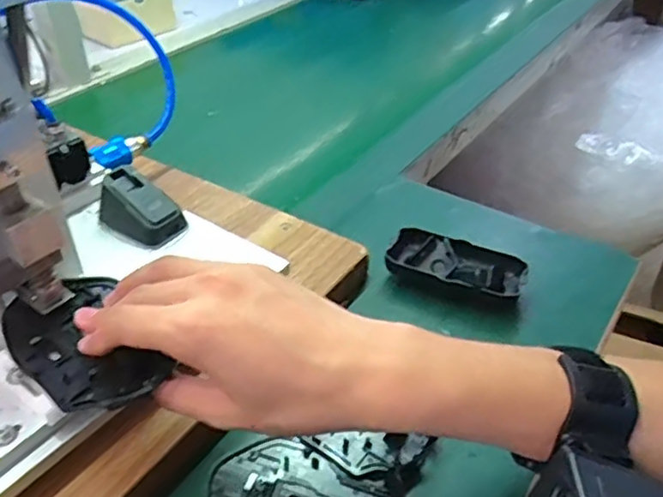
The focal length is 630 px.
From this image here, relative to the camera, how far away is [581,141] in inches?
47.20

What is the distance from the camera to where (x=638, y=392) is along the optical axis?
31.4 centimetres

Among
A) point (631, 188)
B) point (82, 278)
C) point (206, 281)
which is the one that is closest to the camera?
point (206, 281)

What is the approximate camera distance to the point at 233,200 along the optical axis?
56.7 cm

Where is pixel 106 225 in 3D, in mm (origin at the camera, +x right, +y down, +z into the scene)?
(-179, -18, 499)

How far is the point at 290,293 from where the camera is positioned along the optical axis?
31.2cm

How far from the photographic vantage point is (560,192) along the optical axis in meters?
1.254

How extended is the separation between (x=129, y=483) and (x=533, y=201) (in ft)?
3.713

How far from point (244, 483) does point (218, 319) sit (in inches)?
5.55

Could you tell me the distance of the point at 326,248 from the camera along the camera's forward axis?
0.511 m

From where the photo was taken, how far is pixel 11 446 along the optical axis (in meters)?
0.332

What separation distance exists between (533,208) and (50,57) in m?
0.968

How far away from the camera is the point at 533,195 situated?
1.304 m

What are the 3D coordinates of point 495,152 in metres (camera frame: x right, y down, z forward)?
(0.334, -0.195, 1.275)

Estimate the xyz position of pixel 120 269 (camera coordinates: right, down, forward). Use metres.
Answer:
(-0.158, 0.016, 0.468)

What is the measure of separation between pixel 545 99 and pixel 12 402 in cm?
111.6

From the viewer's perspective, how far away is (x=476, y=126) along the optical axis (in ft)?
2.602

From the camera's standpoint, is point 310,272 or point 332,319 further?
point 310,272

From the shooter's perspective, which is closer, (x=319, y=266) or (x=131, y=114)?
(x=319, y=266)

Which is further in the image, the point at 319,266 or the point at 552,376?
the point at 319,266

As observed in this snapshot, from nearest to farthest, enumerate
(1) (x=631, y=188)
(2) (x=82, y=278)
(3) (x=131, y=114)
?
(2) (x=82, y=278), (3) (x=131, y=114), (1) (x=631, y=188)

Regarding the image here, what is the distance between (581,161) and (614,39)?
387mm

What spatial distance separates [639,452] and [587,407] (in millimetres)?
39
